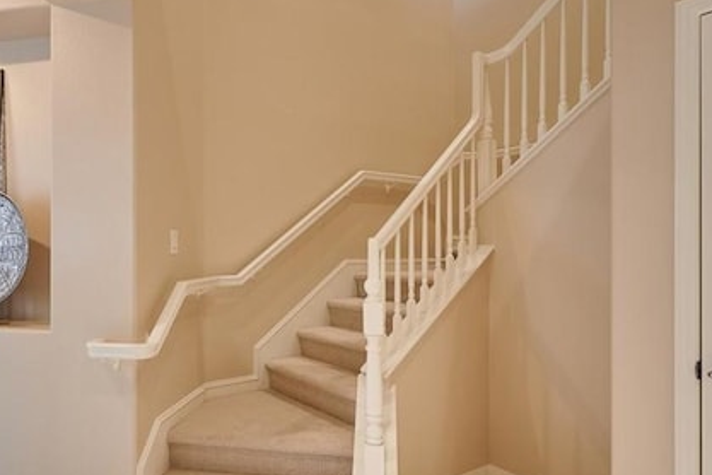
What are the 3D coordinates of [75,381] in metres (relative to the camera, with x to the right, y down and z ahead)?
(-1.35, 0.70, 2.13)

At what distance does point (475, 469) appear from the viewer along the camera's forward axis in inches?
116

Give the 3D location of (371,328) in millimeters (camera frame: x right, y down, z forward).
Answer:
(52, 397, 2107)

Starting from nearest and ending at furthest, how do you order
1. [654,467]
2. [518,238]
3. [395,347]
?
[654,467] → [395,347] → [518,238]

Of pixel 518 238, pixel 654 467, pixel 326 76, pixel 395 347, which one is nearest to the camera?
pixel 654 467

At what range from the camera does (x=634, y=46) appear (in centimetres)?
196

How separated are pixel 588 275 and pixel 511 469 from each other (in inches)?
47.9

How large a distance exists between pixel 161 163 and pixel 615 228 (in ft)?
6.87

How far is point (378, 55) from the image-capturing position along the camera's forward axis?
4081 mm

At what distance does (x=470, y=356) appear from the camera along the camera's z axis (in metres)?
2.93

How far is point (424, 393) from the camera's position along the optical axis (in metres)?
2.63

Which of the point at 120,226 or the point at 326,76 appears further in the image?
the point at 326,76

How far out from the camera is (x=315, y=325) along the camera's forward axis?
3.53 m

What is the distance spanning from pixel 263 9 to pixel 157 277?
6.95 feet

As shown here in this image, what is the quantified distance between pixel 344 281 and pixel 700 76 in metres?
2.44

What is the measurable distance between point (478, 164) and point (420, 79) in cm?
151

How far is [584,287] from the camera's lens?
269 cm

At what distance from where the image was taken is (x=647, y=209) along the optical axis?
75.0 inches

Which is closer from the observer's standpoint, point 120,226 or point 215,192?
point 120,226

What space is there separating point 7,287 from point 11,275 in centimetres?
6

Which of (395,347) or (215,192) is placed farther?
(215,192)

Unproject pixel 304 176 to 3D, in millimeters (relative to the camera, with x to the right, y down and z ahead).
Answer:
(-402, -448, 3570)

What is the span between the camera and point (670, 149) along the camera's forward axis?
186 cm
